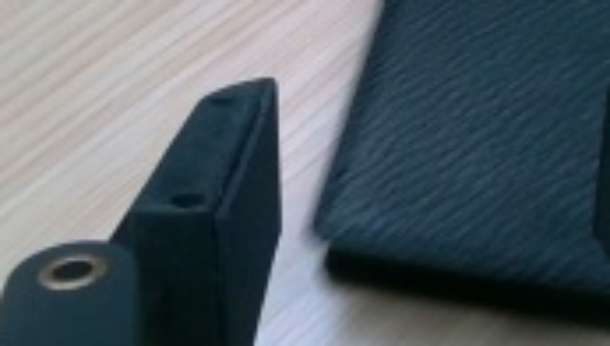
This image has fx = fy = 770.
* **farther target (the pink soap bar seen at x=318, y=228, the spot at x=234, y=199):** No pink soap bar in view
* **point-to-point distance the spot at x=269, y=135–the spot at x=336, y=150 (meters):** 0.063
